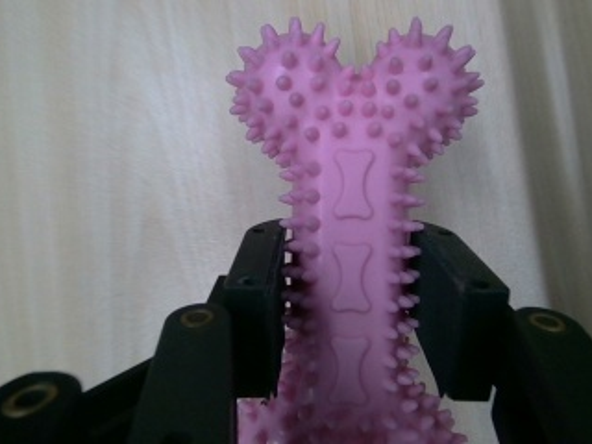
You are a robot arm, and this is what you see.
So how far away from us is the pink toy at (354,176) in this picture? Round it.
Roughly 0.07 meters.
how far away is point (156,382) from the camera in this shot
Round it.
Roughly 0.05 meters.
Camera distance of point (583,111)? Round it.
Roughly 0.13 meters.
